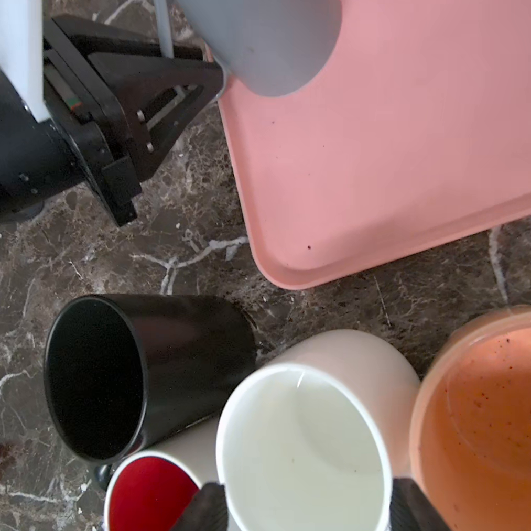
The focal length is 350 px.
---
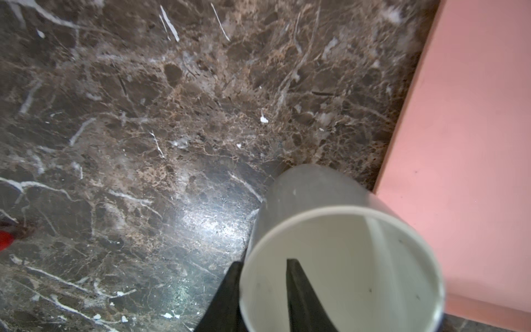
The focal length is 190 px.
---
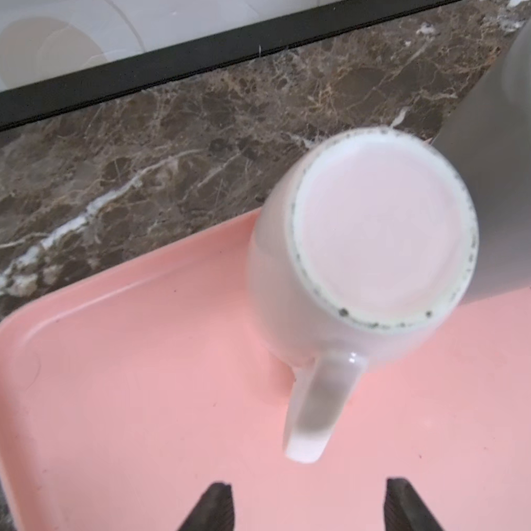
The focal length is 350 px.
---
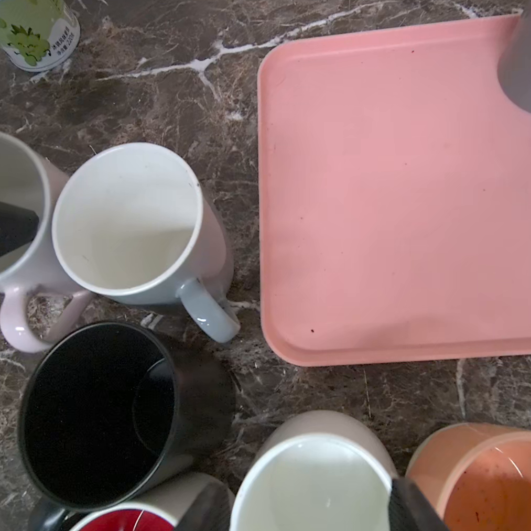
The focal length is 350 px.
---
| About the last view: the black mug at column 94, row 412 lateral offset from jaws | 5.1 in left |
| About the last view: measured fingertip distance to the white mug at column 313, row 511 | 6.4 in |
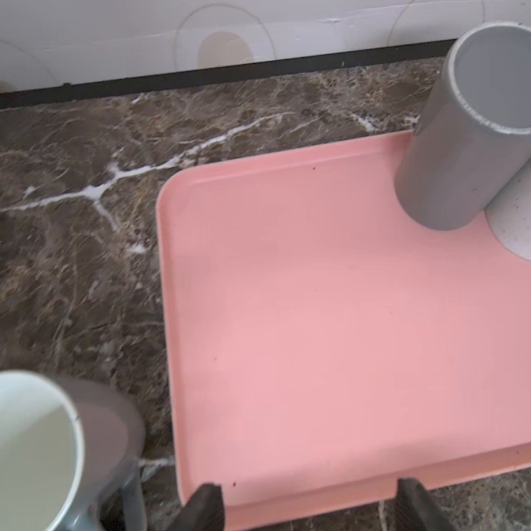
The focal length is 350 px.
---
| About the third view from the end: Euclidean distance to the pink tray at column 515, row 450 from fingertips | 6.1 in |
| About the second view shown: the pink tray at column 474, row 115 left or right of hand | Right |
